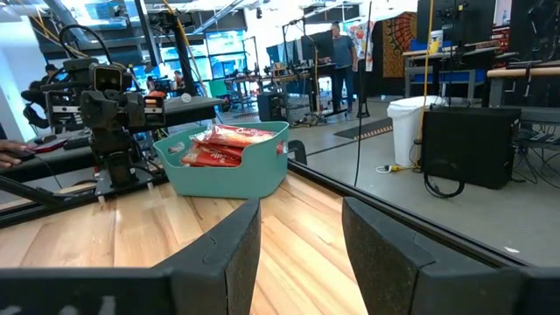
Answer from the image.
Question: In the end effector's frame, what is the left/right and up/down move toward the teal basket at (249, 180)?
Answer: 6.4 centimeters left / 17.1 centimeters down

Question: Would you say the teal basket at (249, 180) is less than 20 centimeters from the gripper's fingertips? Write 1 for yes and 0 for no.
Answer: 0

